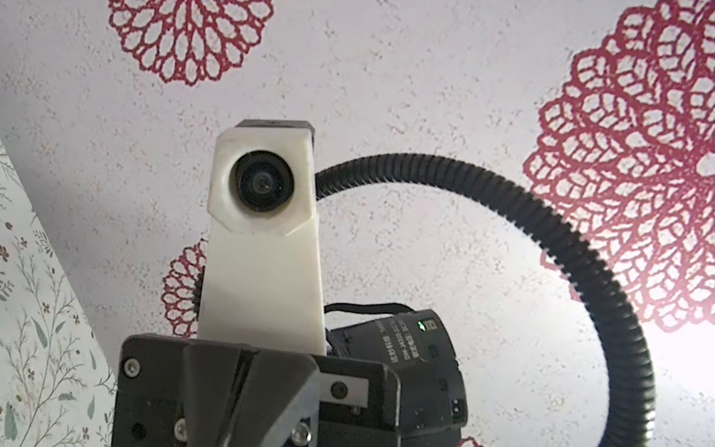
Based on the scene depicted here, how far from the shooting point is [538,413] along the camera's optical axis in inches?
30.90

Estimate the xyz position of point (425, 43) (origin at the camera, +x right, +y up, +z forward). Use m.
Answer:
(0.067, 0.194, 0.648)

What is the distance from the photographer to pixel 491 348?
2.468ft

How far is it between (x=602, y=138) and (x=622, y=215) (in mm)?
93

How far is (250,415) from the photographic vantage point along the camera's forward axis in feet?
0.443

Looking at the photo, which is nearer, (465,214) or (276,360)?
(276,360)

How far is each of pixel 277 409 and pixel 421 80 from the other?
56.2cm

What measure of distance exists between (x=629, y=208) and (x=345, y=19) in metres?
0.400

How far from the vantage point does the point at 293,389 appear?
0.500 ft

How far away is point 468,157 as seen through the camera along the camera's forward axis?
2.259 ft

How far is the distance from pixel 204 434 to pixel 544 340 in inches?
27.45

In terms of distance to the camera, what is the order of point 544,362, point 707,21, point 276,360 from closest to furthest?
point 276,360
point 707,21
point 544,362

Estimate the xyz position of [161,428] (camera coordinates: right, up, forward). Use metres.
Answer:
(-0.073, -0.073, 0.174)

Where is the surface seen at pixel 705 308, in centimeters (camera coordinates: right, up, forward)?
(40.0, -10.3, 78.2)

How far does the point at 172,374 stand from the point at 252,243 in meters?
0.054

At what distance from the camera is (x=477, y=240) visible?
0.714m

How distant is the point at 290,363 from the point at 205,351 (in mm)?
29

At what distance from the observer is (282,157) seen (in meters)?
0.174

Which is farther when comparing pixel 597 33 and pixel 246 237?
pixel 597 33

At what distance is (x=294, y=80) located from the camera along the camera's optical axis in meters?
0.631

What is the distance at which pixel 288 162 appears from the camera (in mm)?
174

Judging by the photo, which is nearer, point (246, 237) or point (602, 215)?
point (246, 237)

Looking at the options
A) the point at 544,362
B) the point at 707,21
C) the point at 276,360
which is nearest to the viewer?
the point at 276,360
